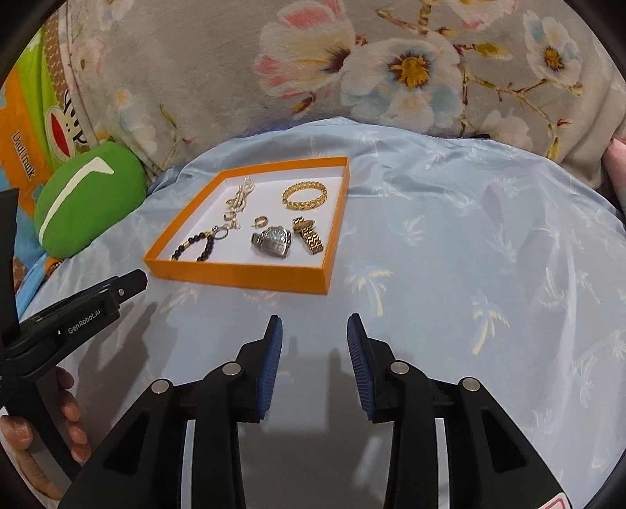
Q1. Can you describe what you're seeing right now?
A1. An orange-rimmed tray of jewellery and watches sits on a light blue sheet with a palm print, with a floral fabric behind it and black gripper jaws in front.

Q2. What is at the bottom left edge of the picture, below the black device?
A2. A person's hand

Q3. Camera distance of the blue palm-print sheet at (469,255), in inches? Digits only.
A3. 7.6

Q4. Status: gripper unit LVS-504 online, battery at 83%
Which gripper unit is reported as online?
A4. LVS-504

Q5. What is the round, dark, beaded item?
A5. A beaded bracelet

